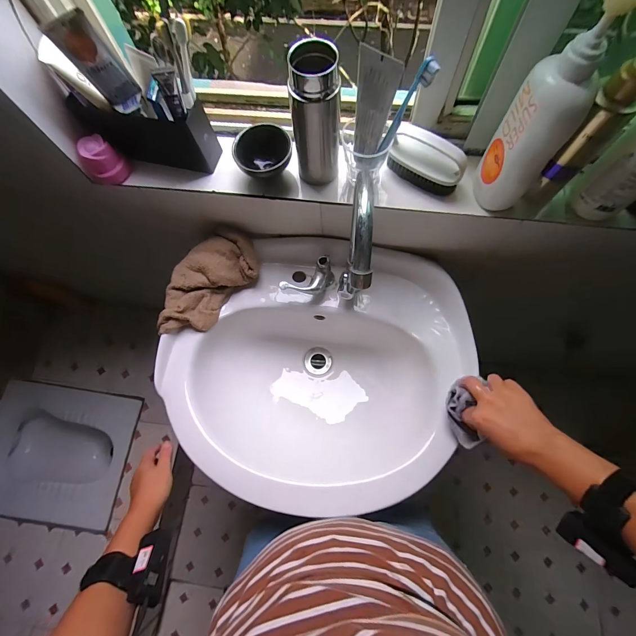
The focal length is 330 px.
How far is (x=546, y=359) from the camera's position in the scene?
1.31 meters

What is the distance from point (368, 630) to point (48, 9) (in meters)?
0.73

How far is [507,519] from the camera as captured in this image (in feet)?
3.78

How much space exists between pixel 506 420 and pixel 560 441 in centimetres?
6.0

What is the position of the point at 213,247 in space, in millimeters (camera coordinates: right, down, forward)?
(-189, -127, 600)

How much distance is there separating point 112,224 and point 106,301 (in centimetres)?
30.6

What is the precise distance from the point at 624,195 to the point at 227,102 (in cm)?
61.4

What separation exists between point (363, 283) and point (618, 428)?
1635 millimetres

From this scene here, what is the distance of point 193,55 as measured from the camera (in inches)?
74.99

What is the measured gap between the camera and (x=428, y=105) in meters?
0.48

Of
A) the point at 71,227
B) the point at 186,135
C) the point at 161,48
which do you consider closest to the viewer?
the point at 161,48

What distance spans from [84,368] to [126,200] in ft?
2.06

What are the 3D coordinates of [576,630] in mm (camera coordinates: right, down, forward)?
(814, 984, 1046)

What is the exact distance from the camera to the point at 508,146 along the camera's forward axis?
1.330ft

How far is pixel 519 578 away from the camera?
44.23 inches

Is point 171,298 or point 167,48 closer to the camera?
point 167,48

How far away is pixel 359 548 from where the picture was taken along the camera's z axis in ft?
1.27

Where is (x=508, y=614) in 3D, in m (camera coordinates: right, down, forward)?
(0.626, 0.975, 1.092)

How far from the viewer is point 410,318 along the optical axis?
613 mm

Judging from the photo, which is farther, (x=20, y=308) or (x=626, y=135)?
(x=20, y=308)

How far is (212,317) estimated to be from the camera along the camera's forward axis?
0.61 m

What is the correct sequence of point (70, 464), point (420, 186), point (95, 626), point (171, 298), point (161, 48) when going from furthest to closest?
point (70, 464) → point (171, 298) → point (420, 186) → point (161, 48) → point (95, 626)

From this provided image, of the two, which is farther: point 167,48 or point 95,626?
point 167,48
